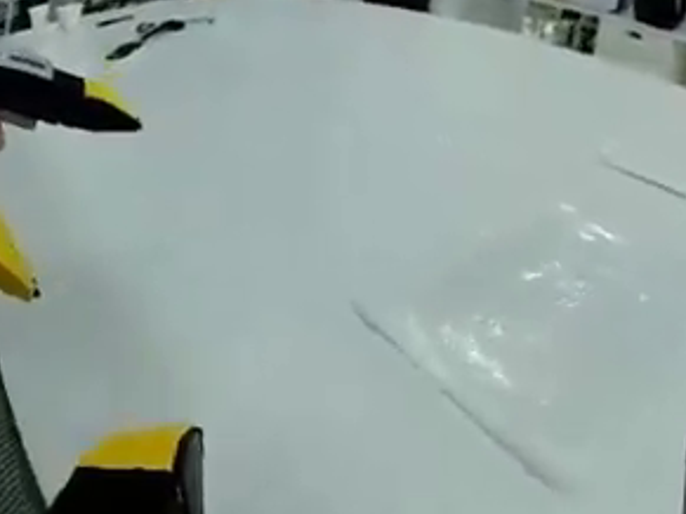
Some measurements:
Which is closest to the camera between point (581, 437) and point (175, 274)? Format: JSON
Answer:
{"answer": "point (581, 437)"}
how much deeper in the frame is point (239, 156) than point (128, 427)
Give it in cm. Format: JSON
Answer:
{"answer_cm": 25.2}
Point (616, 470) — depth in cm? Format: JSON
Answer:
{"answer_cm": 20.2}
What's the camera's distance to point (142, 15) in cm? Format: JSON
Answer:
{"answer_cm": 123.3}
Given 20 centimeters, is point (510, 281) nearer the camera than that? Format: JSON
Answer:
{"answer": false}
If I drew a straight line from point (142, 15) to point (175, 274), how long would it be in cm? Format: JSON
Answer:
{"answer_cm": 123.2}
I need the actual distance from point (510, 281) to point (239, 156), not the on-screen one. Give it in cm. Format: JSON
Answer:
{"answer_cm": 29.1}
